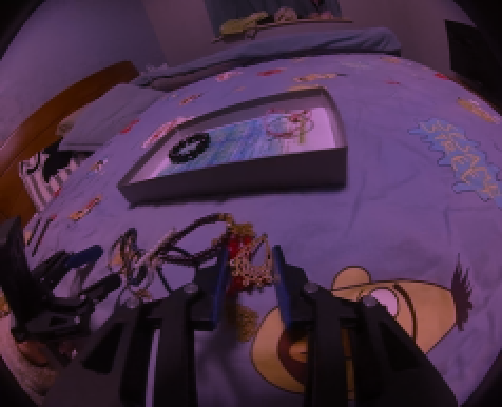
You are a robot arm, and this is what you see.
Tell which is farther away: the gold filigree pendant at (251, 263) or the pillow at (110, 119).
the pillow
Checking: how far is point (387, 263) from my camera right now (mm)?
roughly 90 mm
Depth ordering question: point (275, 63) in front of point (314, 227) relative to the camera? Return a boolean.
false
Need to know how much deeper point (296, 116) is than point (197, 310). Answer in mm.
roughly 191 mm
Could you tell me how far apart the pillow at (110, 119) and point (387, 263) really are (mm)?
roughly 1137 mm
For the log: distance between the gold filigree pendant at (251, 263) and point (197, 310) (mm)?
roughly 62 mm
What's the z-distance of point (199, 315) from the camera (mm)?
roughly 66 mm
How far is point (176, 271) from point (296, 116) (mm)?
roughly 255 mm
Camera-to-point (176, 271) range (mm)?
roughly 146 mm
